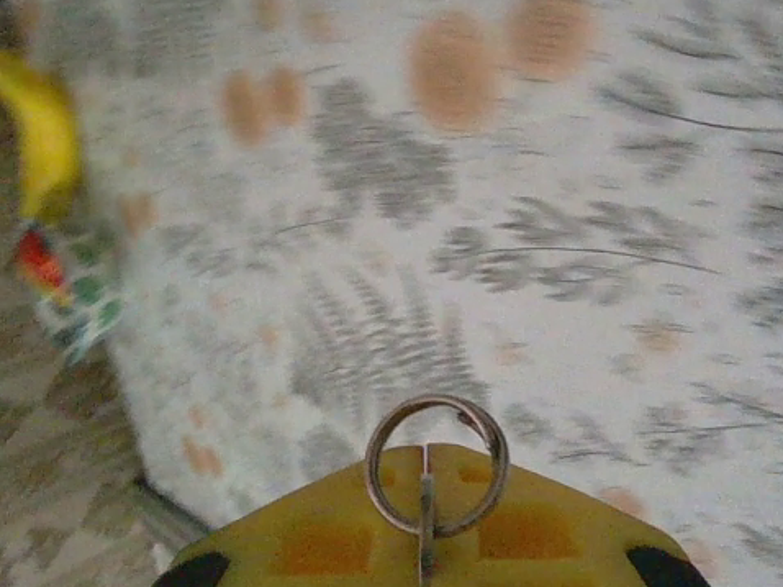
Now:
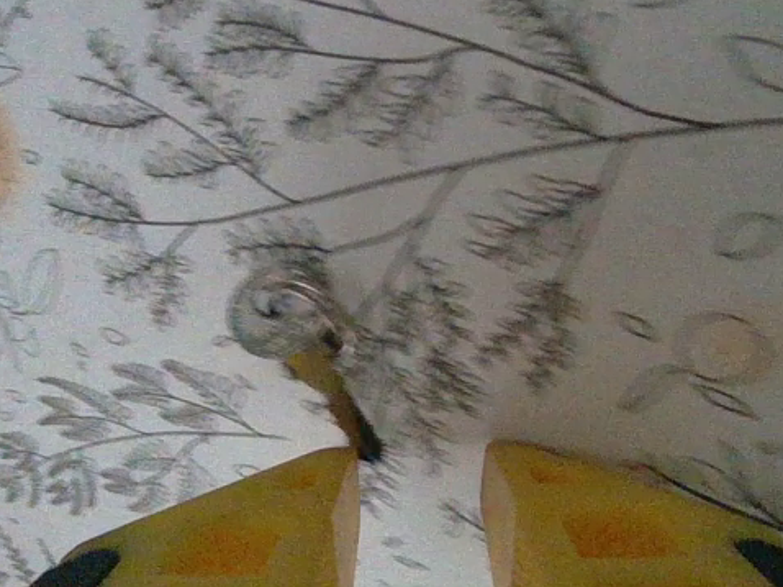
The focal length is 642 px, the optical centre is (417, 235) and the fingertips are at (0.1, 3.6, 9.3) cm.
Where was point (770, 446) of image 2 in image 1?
out of view
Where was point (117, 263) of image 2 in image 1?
[636, 137]
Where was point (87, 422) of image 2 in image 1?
[545, 233]
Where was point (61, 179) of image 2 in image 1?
[619, 75]
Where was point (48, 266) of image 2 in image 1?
[573, 127]
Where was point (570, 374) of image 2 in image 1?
out of view
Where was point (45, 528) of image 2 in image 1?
[457, 296]
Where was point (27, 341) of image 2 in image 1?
[522, 171]
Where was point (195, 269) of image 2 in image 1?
[704, 154]
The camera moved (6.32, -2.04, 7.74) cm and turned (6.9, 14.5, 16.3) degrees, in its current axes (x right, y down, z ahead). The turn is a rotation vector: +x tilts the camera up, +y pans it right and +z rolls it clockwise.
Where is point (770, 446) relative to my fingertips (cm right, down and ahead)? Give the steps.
In image 1: out of view, so can't triangulate
Depth ≈ 7.3 cm
Right of the camera = (x - centre x) · depth / focal length = (770 - 417) · 7.3 / 642 = 4.0 cm
Down from the camera = (y - centre y) · depth / focal length = (446 - 235) · 7.3 / 642 = 2.4 cm
Offset = (right, down, depth) - fingertips = (4.0, 2.4, 7.3) - (0.1, 3.6, 9.3) = (3.9, -1.2, -2.0) cm
Between the fingers? maybe
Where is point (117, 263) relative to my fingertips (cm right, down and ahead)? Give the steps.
In image 1: (636, 137)
Lens distortion: small
Corrected for the turn = (636, 137) rotated by (-6.9, -14.5, -16.3) degrees = (443, 185)
Disparity in x = 443 - 117 = 326 px
Pixels from centre = 443 - 417 = 26 px
Depth = (focal length · move right - pixels from centre · move ahead) / disparity = (642 · 6.32 - 26 · 7.74) / 326 = (4057.44 - 201.24) / 326 = 3856.2 / 326 = 11.8 cm
Right of the camera = (x - centre x) · depth / focal length = (117 - 417) · 11.8 / 642 = -5.5 cm
Down from the camera = (y - centre y) · depth / focal length = (263 - 235) · 11.8 / 642 = 0.5 cm
Offset = (right, down, depth) - fingertips = (-5.5, 0.5, 11.8) - (0.1, 3.6, 9.3) = (-5.6, -3.1, 2.5) cm
Between the fingers? no
